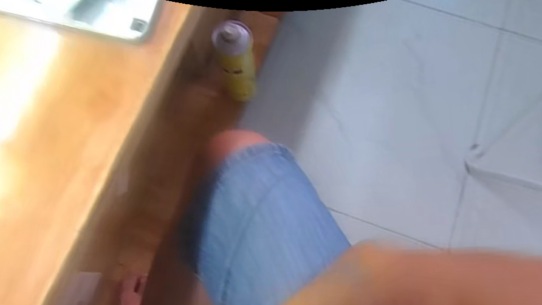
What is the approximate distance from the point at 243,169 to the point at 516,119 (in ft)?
2.65

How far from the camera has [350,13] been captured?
0.93 m

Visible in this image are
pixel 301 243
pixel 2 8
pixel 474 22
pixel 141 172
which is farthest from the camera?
pixel 474 22

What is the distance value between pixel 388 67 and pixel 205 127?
0.46 m

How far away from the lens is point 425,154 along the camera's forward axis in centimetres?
92.8

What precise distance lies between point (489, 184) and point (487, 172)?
2.8 centimetres

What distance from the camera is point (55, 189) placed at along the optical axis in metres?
0.22

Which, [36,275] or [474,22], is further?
[474,22]

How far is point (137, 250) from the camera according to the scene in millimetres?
737

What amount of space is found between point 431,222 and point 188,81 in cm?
61.4

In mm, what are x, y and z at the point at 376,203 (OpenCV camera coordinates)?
(244, 118, 922)

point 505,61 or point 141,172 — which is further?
point 505,61

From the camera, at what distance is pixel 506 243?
3.013 feet

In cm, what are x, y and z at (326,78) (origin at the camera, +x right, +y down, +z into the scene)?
(13.1, -17.6, 94.0)

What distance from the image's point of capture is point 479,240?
904mm

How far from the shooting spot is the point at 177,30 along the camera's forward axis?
0.24 m

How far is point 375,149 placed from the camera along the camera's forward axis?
0.94 meters

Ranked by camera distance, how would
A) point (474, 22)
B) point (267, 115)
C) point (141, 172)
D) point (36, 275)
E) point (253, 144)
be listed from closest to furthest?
point (36, 275), point (253, 144), point (141, 172), point (267, 115), point (474, 22)

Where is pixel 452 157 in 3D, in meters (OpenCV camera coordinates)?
(0.423, 0.011, 0.923)

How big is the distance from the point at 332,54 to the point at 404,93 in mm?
195

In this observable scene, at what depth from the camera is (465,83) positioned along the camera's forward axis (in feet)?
3.16

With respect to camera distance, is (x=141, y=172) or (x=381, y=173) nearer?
(x=141, y=172)

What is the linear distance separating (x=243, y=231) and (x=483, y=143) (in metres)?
0.76
